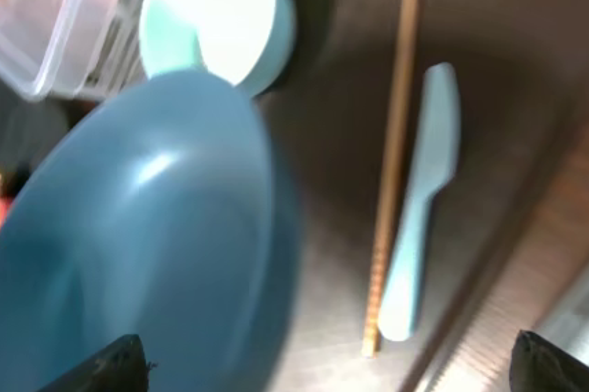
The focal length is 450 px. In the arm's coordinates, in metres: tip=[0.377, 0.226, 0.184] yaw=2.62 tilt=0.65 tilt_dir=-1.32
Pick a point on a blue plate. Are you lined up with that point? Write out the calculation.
Blue plate: at (142, 249)
Spot straight below the gripper: (485, 274)
Error right in the image ≈ -0.135 m
Error up in the image ≈ 0.017 m
Image right, in the arm's axes = (cos(yaw), sin(yaw)) = (cos(2.62), sin(2.62)) = (-0.867, 0.498)
Image up, in the arm's axes = (-sin(yaw), cos(yaw)) = (-0.498, -0.867)
Move = error right * image right + error up * image up = -0.135 * (-0.867, 0.498) + 0.017 * (-0.498, -0.867) = (0.109, -0.082) m
Goal = tip + move = (0.377, 0.226) + (0.109, -0.082) = (0.486, 0.144) m
Length of the move = sqrt(0.109^2 + (-0.082)^2) = 0.136 m
Lined up (within 0.02 m)? 0.136 >= 0.02, so no
